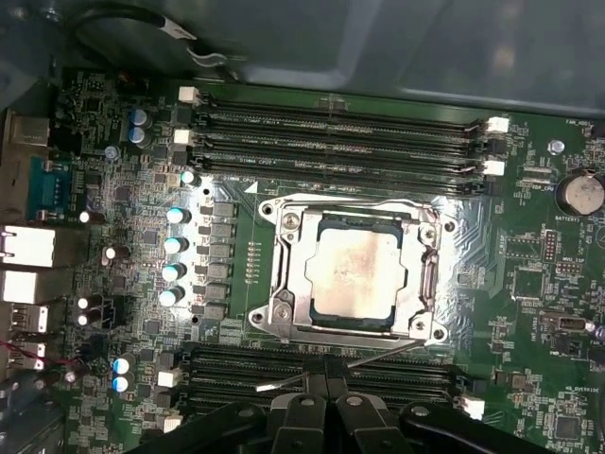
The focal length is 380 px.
### How far from the camera would you say the motherboard seen at (530, 284) is? No need to be exact.
20 cm

### How far from the camera would you say point (532, 18) is? No need to be exact.
12 cm

### How far from the camera would you say point (562, 385) is? No need to be exact.
20 cm

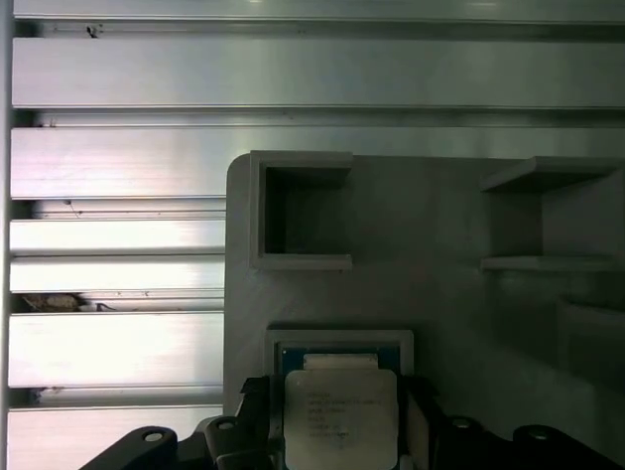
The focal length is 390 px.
### How far from the camera would you say the cpu seen at (339, 420) is? No need to be exact.
14 cm

### How far from the camera would you say the grey tray seen at (442, 313) is? No need to be exact.
16 cm

### How far from the camera would you say point (198, 284) is? No need to be exact.
17 cm

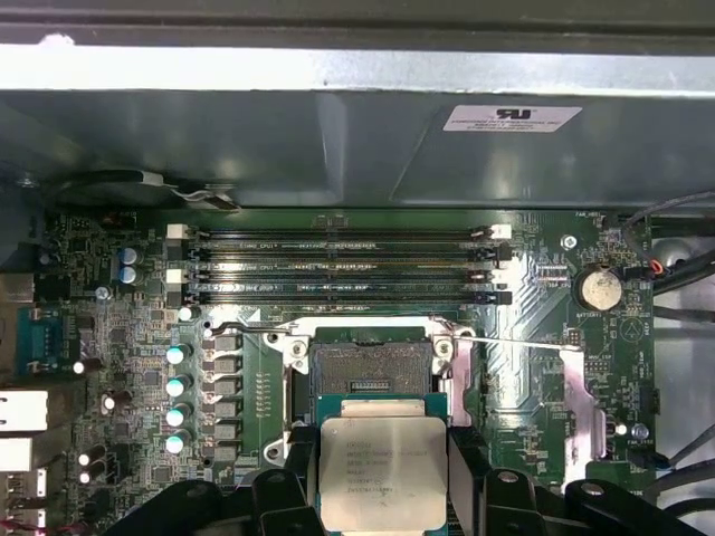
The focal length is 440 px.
### How far from the camera would you say the open socket seen at (371, 371) is? No need to be exact.
21 cm

### How far from the camera would you say point (316, 203) is? No need to be exact.
22 cm

### How far from the camera would you say the round silver coin battery seen at (597, 290) is? No need to be exact.
22 cm

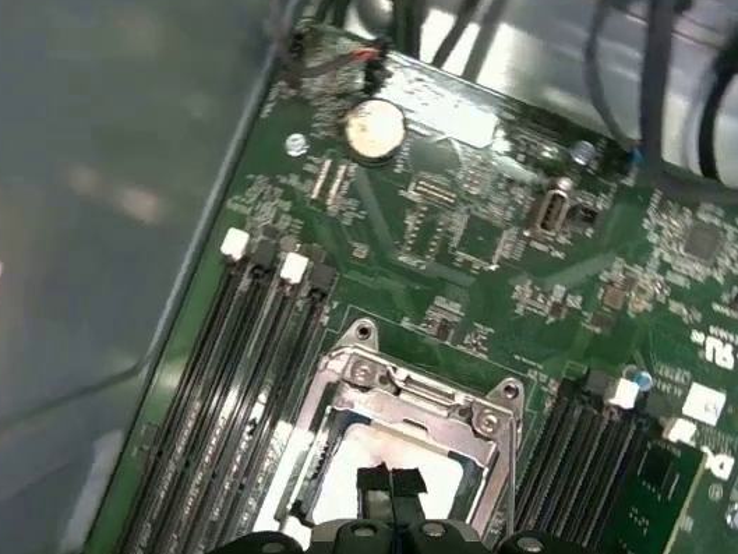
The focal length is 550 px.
### How far from the camera would you say point (595, 399) is? No need to be exact.
19 cm

### How far from the camera would you say point (180, 187) is? No need to be exact.
16 cm

### How far from the camera would you say the motherboard seen at (498, 247) is? No need to be exact.
20 cm

